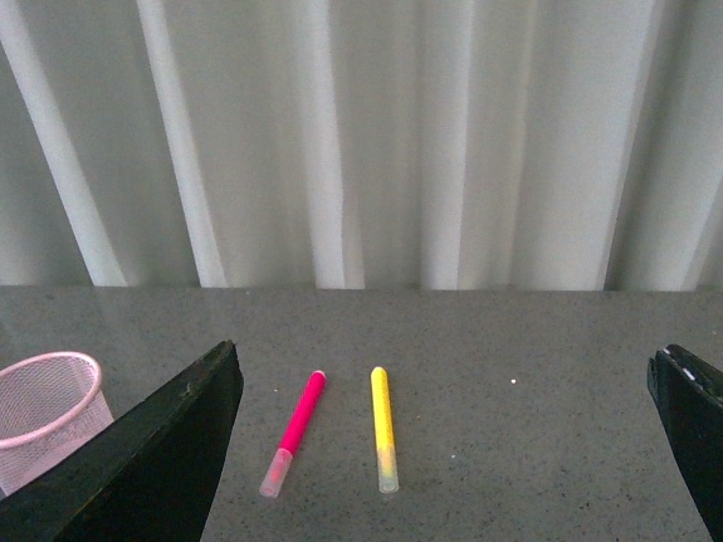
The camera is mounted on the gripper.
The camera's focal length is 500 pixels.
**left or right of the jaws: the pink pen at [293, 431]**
left

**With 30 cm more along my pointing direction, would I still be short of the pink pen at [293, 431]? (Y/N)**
N

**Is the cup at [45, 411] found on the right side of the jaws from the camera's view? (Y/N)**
N

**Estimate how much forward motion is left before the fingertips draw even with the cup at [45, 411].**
about 8.0 in

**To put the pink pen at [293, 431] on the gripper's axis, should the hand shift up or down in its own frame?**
down

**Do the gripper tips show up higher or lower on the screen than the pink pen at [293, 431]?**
higher

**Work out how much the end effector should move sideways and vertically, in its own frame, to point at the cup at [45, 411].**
left 11.5 in, then down 9.7 in

